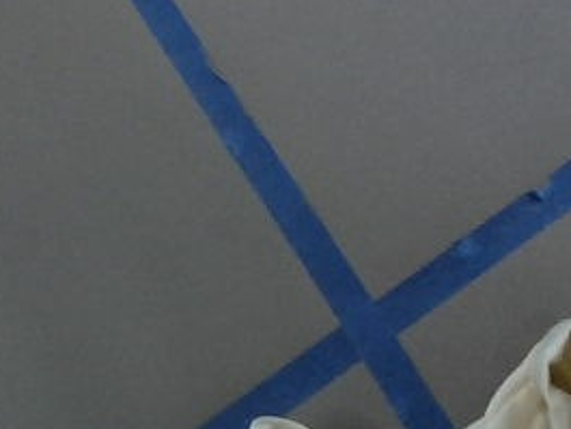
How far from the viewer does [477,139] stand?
0.248 metres

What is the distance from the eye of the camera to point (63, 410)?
0.899 feet

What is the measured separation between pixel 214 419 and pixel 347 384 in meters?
0.035

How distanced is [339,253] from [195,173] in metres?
0.046

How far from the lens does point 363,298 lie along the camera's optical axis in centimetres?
25.1

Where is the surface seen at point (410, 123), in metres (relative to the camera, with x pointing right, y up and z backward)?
(0.032, 0.023, -0.255)

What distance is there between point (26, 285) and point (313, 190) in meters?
0.083

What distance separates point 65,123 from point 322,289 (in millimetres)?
90

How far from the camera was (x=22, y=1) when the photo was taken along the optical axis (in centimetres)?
30.2

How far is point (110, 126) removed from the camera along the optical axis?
0.284 meters

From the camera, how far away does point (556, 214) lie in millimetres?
237

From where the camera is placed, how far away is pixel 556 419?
220mm

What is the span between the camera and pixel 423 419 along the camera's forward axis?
0.789 ft

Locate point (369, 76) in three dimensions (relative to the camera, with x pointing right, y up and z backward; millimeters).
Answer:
(22, 36, -261)

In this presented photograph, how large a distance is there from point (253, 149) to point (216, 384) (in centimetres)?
6.1

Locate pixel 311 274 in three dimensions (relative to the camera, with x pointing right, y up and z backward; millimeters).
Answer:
(7, -15, -257)

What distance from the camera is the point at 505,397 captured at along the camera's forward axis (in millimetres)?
227

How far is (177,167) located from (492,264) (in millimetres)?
90
